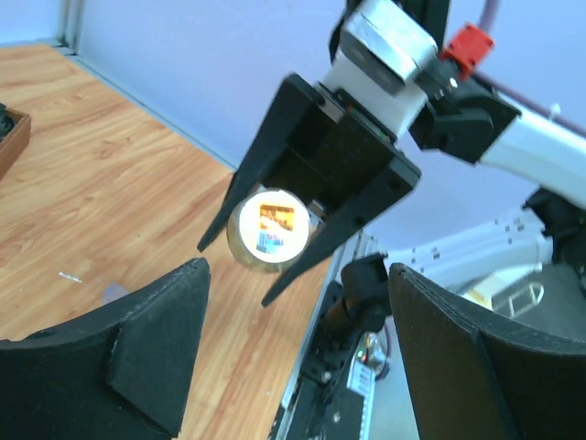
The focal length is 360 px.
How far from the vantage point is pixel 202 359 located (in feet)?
1.410

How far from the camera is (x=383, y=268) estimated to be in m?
0.475

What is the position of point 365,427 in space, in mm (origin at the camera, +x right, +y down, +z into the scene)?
(90, 274, 475)

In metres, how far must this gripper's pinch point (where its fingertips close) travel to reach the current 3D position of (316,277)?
0.496

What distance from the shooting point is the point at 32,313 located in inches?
14.61

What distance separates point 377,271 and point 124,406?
1.384 feet

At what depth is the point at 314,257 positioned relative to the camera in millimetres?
229

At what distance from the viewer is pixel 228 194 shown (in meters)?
0.226

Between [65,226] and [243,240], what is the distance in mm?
388

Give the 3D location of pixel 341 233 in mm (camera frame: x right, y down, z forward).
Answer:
(27, 6, 227)

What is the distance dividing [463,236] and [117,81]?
78.0 centimetres

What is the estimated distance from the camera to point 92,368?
67mm

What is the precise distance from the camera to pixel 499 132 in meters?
0.302

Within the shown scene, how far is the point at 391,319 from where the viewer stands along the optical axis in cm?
63.3

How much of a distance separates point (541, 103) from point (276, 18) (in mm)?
484

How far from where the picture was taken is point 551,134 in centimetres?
31.7

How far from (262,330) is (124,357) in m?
0.439

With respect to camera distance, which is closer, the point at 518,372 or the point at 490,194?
the point at 518,372

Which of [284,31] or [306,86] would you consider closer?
[306,86]

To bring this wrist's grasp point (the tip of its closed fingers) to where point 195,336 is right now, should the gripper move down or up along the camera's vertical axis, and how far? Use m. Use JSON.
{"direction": "down", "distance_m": 0.022}

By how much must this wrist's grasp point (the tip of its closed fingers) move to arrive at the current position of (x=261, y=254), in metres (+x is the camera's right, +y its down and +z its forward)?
(-0.018, -0.003, 0.032)

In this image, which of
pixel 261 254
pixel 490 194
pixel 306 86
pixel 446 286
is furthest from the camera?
pixel 490 194

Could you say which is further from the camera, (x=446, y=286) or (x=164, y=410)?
(x=446, y=286)

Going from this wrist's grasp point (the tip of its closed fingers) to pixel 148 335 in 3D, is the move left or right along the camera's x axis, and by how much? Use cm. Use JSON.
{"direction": "left", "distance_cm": 3.8}

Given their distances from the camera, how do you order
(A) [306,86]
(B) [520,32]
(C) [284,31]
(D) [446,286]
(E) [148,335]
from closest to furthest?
(E) [148,335] → (A) [306,86] → (D) [446,286] → (B) [520,32] → (C) [284,31]

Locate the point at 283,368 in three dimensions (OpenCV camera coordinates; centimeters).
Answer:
(-2.1, 19.3, 47.7)

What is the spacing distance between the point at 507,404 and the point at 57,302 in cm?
44.9
